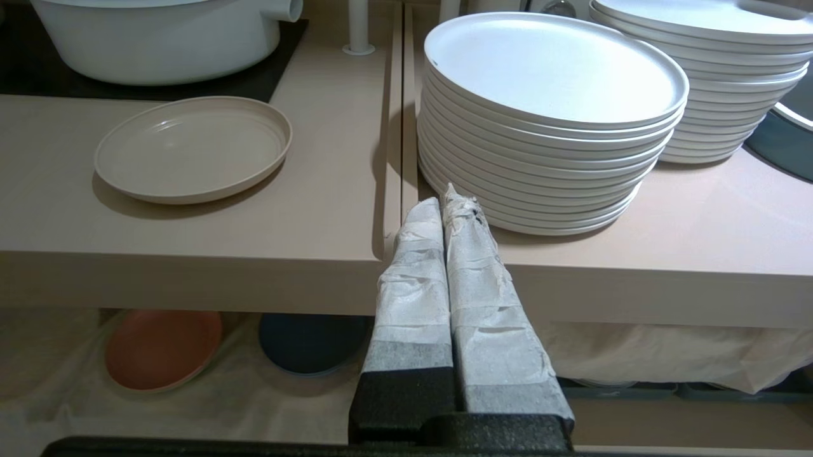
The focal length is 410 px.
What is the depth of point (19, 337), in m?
0.748
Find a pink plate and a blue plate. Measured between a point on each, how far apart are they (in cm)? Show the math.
Pink plate: pixel (163, 348), depth ≈ 73.8 cm
Blue plate: pixel (312, 342), depth ≈ 74.8 cm
Offset in the image plane ≈ 27.1 cm
Depth offset = 74.8 - 73.8 = 1.0 cm
Total distance = sqrt(offset in the image plane^2 + depth offset^2) = sqrt(27.1^2 + 1.0^2) = 27.1 cm
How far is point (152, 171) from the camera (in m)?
0.420
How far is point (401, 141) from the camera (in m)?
0.446
